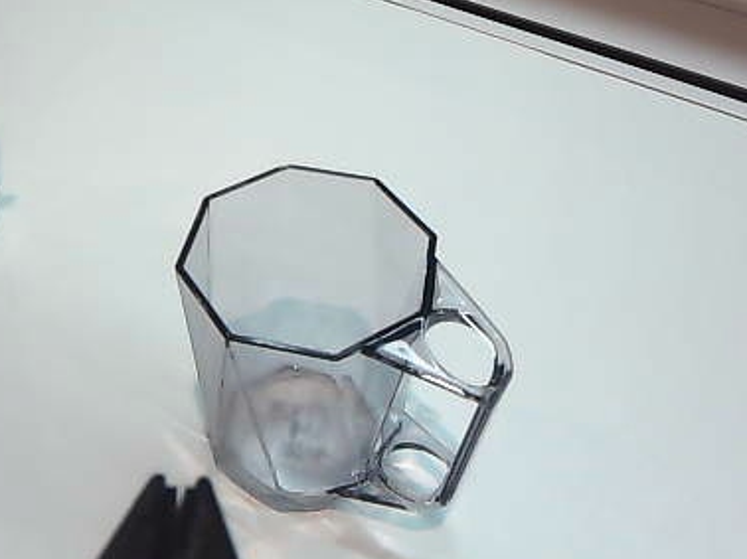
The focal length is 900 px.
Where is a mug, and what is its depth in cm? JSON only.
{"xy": [307, 326], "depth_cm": 33.6}
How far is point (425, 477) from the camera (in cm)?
32.2
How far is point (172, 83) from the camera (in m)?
0.504
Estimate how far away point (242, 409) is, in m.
0.286
